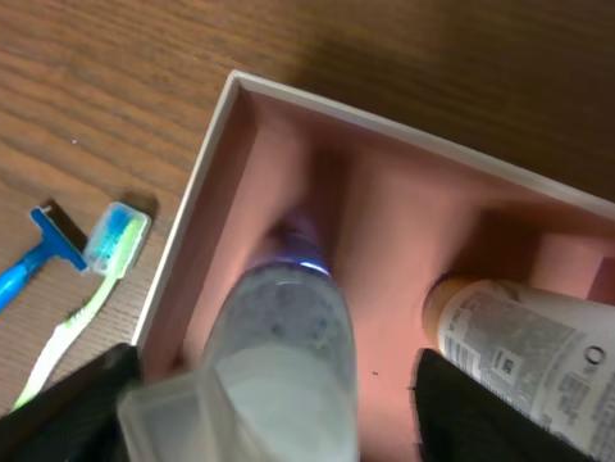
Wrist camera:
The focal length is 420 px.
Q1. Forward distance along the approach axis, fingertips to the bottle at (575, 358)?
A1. 0.023 meters

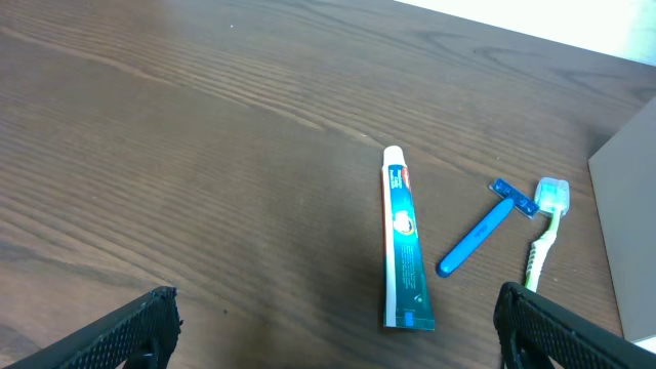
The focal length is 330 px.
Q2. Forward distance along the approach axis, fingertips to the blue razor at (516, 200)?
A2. 0.174 meters

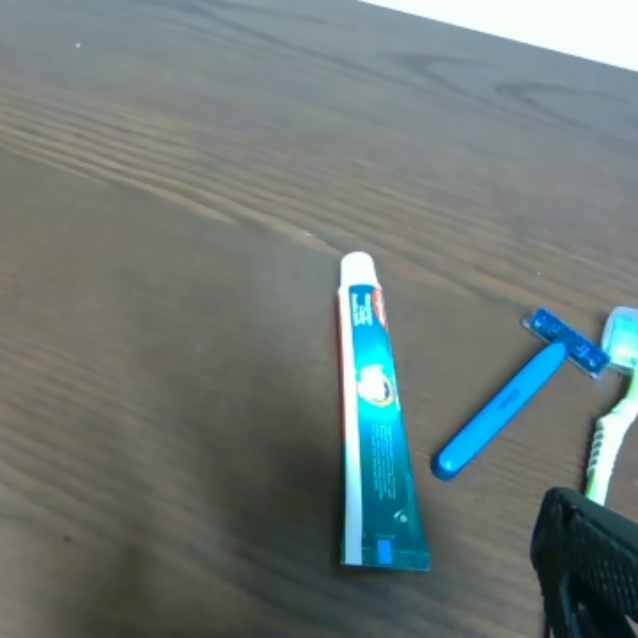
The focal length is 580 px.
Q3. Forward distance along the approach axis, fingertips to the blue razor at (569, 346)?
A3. 0.174 meters

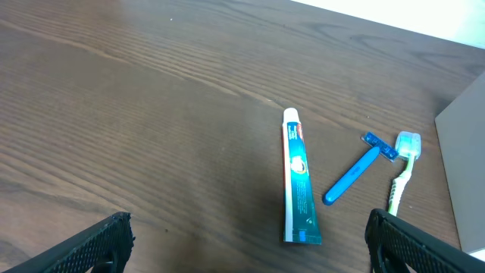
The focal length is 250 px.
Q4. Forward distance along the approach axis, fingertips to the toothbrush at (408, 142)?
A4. 0.179 meters

